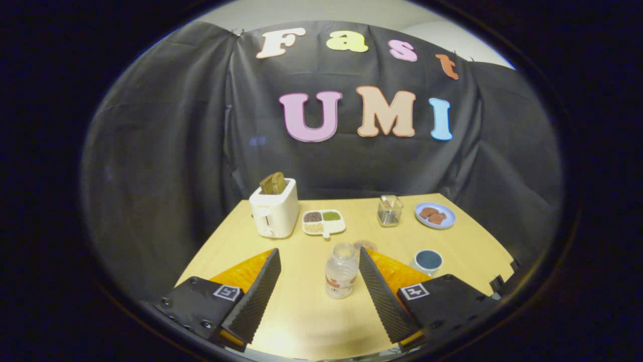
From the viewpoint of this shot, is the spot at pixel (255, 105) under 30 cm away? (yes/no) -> No
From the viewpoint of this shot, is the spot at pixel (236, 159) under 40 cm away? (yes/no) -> No
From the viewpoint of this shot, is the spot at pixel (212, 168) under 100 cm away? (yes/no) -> Yes
